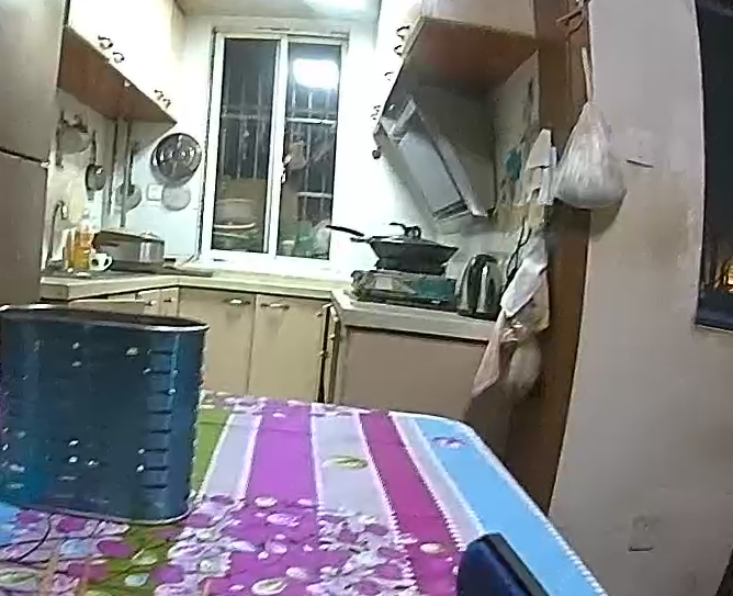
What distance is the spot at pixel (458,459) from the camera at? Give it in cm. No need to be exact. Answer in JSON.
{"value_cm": 71}

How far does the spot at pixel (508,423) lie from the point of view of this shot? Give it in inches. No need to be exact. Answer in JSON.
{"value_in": 76}

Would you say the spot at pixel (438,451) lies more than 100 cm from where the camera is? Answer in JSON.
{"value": false}

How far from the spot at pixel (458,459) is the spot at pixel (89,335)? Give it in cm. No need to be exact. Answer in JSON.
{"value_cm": 43}

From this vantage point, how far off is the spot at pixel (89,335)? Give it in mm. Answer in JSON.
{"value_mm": 414}

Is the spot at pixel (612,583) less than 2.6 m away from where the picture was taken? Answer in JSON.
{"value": true}

